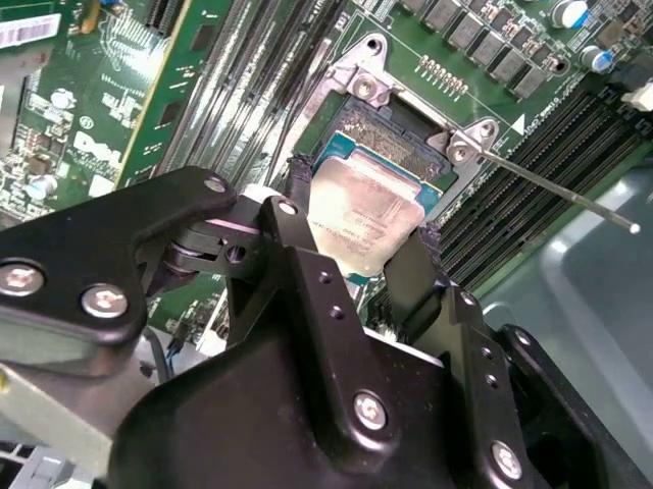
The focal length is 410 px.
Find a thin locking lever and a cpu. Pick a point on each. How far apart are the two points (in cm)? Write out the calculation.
Thin locking lever: pixel (558, 191), depth ≈ 12.2 cm
Cpu: pixel (369, 204), depth ≈ 14.3 cm
Difference across the image ≈ 5.5 cm
Depth difference = 14.3 - 12.2 = 2.1 cm
Straight-line distance = sqrt(difference across the image^2 + depth difference^2) = sqrt(5.5^2 + 2.1^2) = 5.9 cm
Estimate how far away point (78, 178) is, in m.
0.18
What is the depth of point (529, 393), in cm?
10.0
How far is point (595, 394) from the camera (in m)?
0.14
